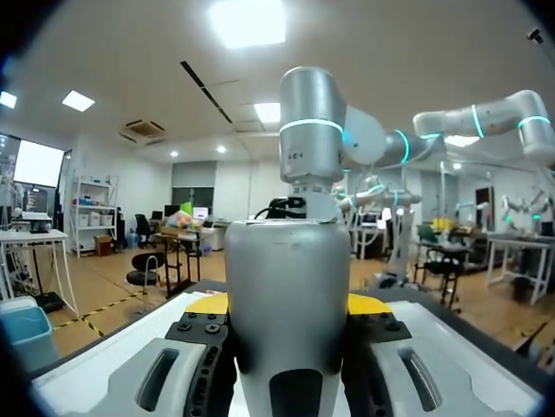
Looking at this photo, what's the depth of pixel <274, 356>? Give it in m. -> 0.06 m
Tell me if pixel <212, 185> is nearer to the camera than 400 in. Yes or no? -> Yes
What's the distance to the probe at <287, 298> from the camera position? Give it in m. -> 0.06 m
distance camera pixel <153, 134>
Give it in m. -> 3.52 m
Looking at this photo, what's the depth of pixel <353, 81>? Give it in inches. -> 78 in
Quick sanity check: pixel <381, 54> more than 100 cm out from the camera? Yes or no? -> Yes
